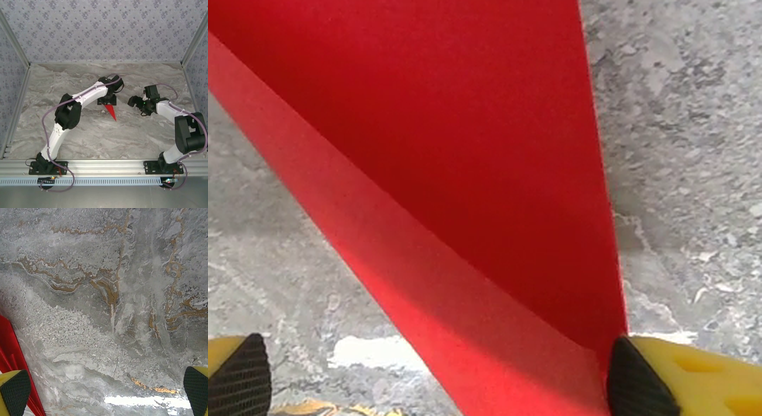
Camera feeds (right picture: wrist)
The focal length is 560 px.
So if I just push forward from here, do I pass within 5 centimetres of the plane at (x=423, y=143)? (yes/no)
Yes
How far away does the plane at (x=423, y=143) sit from the point where this was shot in cm? Digits only.
10.4
